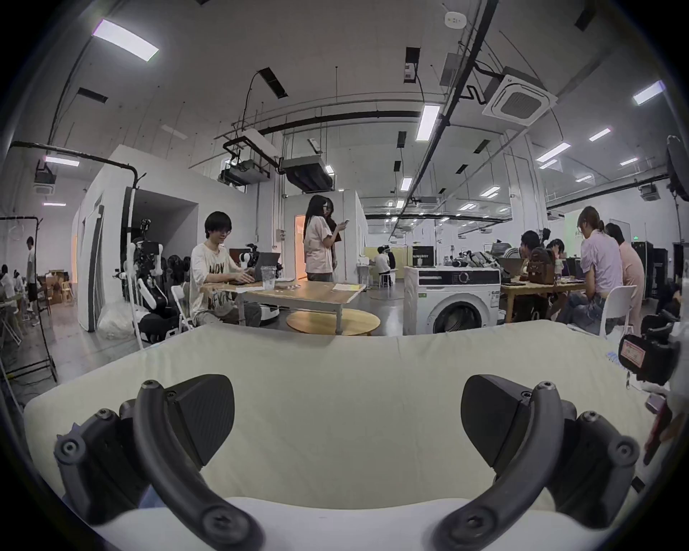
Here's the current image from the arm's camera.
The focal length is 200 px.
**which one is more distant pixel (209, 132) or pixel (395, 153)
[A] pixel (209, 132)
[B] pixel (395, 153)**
B

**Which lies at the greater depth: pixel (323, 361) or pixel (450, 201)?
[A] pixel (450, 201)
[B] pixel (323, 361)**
A

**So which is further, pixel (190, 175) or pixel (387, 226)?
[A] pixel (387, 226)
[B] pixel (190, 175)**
A

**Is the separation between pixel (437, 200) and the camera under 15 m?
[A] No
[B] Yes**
B

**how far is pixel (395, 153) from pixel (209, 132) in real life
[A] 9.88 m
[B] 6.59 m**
B

